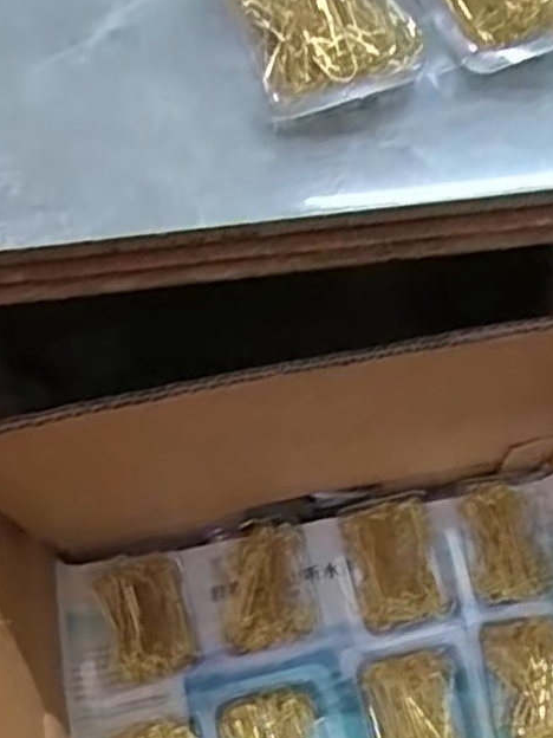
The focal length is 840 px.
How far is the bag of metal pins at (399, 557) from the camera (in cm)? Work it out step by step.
Endpoints: (379, 503), (408, 626)
Physical span ~ 7.4 cm
Span in the image = sqrt((408 - 379)**2 + (626 - 503)**2) = 126 px
Depth = focal length * physical span / span in the image = 840 * 7.4 / 126 = 49.3 cm
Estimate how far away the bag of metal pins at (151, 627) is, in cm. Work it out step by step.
Endpoints: (131, 557), (159, 679)
Physical span ~ 7.1 cm
Span in the image = sqrt((159 - 131)**2 + (679 - 557)**2) = 125 px
Depth = focal length * physical span / span in the image = 840 * 7.1 / 125 = 47.7 cm
